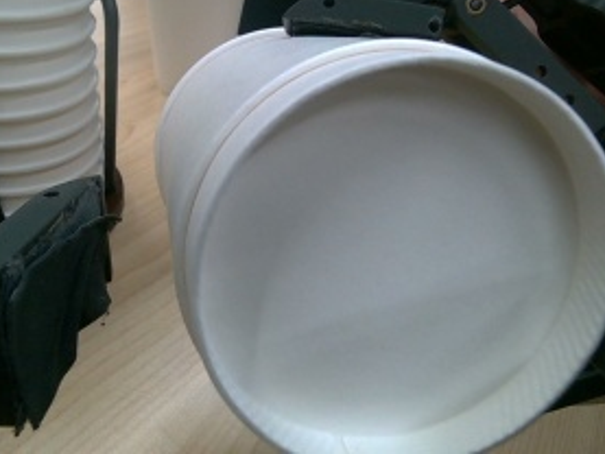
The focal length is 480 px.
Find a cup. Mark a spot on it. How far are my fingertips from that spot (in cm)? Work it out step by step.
Where the fingertips would meet: pixel (306, 200), depth ≈ 11.2 cm
Cup: pixel (188, 20), depth ≈ 35.5 cm
Forward = object depth - fingertip depth = 35.5 - 11.2 = 24.3 cm
Right of the fingertips ≈ -6.6 cm
Down from the fingertips ≈ -13.1 cm
Total distance = √(forward² + right² + down²) = √(24.3² + (-6.6)² + (-13.1)²) = 28.4 cm
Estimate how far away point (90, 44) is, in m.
0.220
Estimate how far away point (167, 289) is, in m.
0.246
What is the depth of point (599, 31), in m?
0.117
